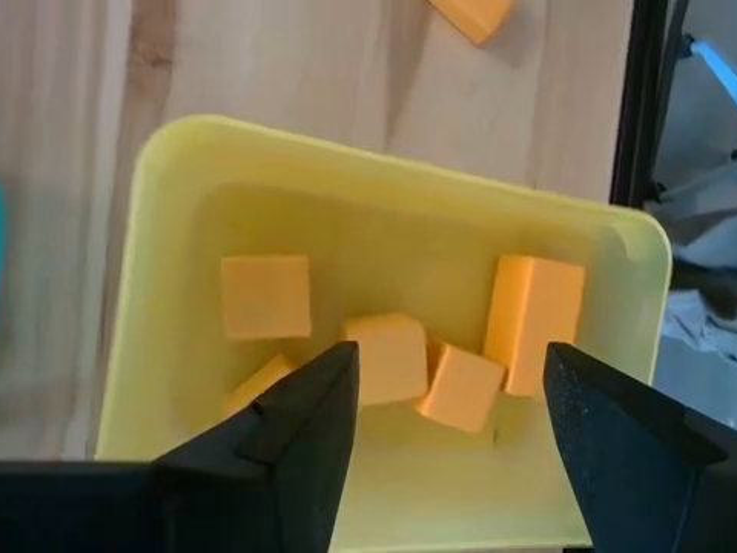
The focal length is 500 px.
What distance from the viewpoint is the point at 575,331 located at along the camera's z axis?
0.707 ft

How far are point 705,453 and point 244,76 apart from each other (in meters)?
0.205

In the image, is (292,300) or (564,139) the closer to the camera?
(292,300)

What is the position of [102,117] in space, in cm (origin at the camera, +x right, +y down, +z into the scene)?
(-10.0, -6.0, 19.8)

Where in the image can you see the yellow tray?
[166,231]

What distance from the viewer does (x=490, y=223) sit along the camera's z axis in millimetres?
232

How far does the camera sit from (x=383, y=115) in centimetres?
22.3

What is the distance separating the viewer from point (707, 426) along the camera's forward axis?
6.5 centimetres

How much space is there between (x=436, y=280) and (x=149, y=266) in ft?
0.420

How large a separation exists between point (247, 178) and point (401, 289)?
0.081m

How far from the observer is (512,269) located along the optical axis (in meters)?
0.222

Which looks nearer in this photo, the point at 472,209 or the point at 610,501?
the point at 610,501

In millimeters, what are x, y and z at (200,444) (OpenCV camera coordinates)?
(-21, 21, 64)

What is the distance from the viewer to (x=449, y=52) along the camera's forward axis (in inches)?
8.99

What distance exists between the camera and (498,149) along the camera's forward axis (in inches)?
9.33

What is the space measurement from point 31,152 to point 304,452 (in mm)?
184

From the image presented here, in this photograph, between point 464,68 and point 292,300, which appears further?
point 464,68

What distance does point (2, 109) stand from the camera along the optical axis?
190mm
